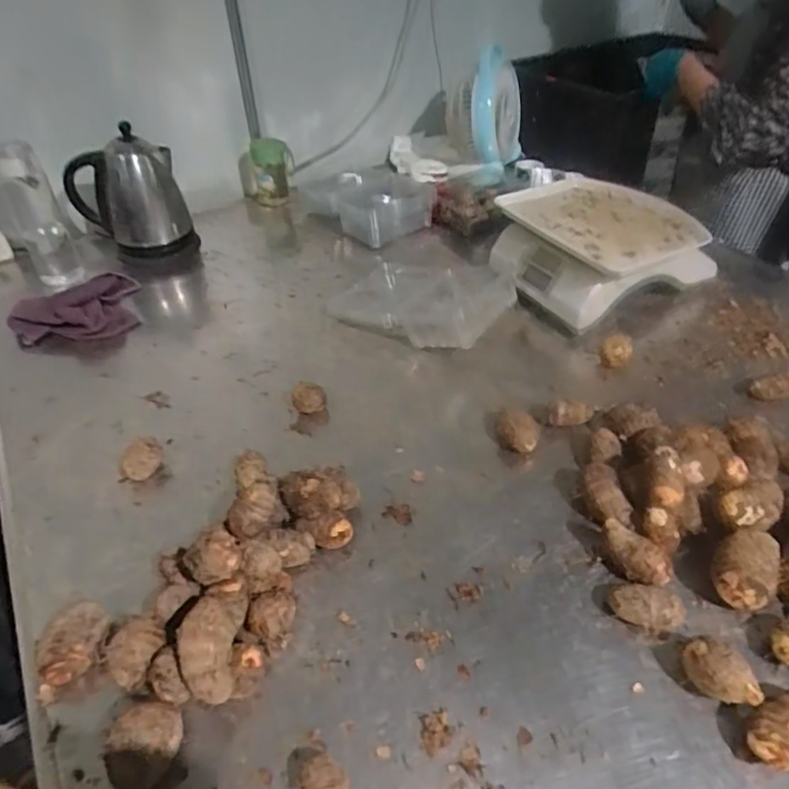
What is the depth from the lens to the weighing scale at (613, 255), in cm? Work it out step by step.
Opposite edges: (489, 263), (715, 263)
Actual size parallel to the image plane ≈ 37.7 cm
Size in the image = 715 - 489 = 226 px
Focal length ≈ 590 px
Distance = focal length × actual size / size in the image = 590 × 37.7 / 226 = 98.4 cm
